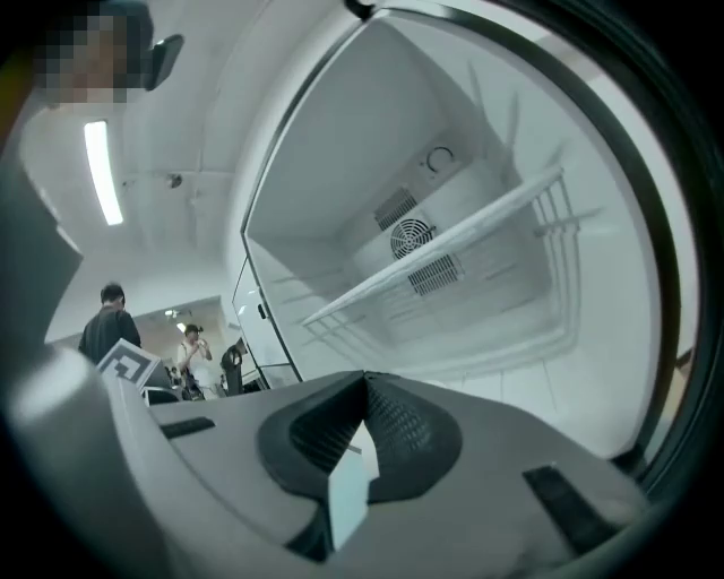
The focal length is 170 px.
Checking: how far is point x=300, y=353 from my camera right now?
A) 58.1 cm B) 38.6 cm C) 25.6 cm D) 17.0 cm
Answer:
C
Checking: how far is point x=483, y=271 from my camera right now?
A) 35.2 cm B) 52.5 cm C) 15.8 cm D) 23.6 cm
Answer:
D
Checking: how far is point x=277, y=292 from my camera right now?
A) 117.8 cm B) 13.0 cm C) 56.5 cm D) 27.1 cm
Answer:
D
Checking: how far is point x=464, y=201 from my camera right now?
A) 13.4 cm B) 4.7 cm C) 8.0 cm D) 22.6 cm
Answer:
D
Checking: how far is point x=275, y=268 from my camera right now?
A) 28.3 cm B) 41.5 cm
Answer:
A
Checking: how far is point x=306, y=143 from my camera right now?
A) 8.9 cm B) 4.8 cm C) 16.5 cm D) 30.8 cm
Answer:
C
If you stretched a string from point x=275, y=268 straight to point x=306, y=143, how long would it be?
A) 4.3 cm B) 20.4 cm C) 9.4 cm
Answer:
B
